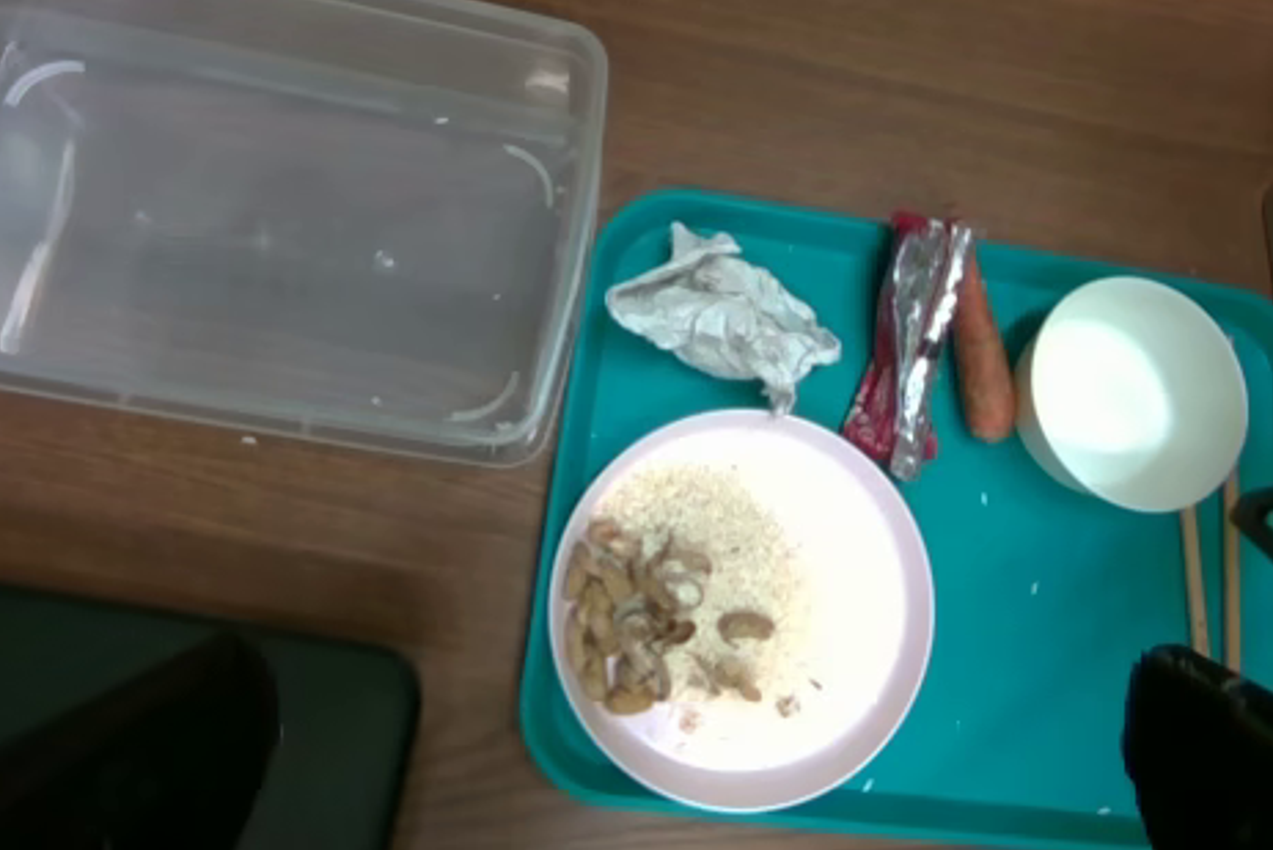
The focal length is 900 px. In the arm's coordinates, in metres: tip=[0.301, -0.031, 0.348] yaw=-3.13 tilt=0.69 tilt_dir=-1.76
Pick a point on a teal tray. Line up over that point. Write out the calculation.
Teal tray: pixel (1059, 568)
Where the gripper would land: (580, 587)
Offset right in the picture ≈ 0.251 m
Offset up in the picture ≈ 0.011 m
Picture right, in the arm's axes = (cos(yaw), sin(yaw)) = (cos(-3.13), sin(-3.13)) = (-1.000, -0.012)
Picture up, in the arm's axes = (-sin(yaw), cos(yaw)) = (0.012, -1.000)
Move = offset right × picture right + offset up × picture up = 0.251 × (-1.000, -0.012) + 0.011 × (0.012, -1.000) = (-0.251, -0.014) m
Target = tip + move = (0.301, -0.031) + (-0.251, -0.014) = (0.050, -0.045) m
Length of the move = √((-0.251)² + (-0.014)²) = 0.251 m
Already lined up (within 0.02 m)? 0.251 ≥ 0.02, so no
